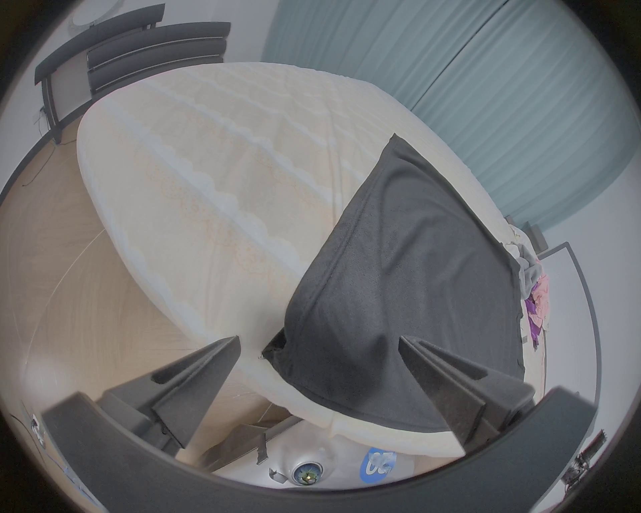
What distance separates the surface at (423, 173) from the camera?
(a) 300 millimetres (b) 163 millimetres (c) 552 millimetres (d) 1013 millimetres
a
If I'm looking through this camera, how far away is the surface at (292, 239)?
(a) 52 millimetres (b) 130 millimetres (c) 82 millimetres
b
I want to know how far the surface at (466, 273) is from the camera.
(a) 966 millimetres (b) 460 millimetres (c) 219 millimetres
c
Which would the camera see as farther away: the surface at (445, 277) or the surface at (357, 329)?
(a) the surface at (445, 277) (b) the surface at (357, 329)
a
